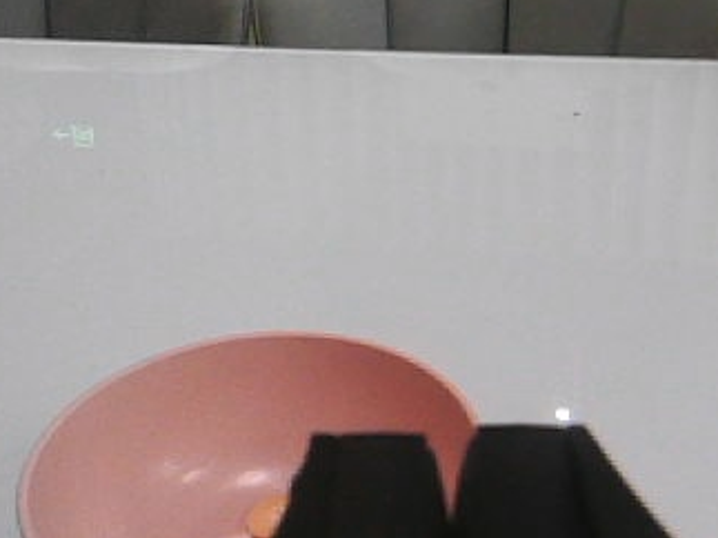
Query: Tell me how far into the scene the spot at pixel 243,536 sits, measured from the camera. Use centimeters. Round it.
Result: Approximately 38 centimeters
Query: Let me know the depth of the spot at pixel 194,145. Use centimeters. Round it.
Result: Approximately 72 centimeters
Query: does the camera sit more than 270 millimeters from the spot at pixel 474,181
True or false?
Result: True
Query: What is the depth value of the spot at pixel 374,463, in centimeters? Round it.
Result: Approximately 10 centimeters
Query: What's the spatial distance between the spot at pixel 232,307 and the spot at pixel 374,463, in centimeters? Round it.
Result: Approximately 43 centimeters
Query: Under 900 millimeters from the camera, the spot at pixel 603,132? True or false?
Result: True
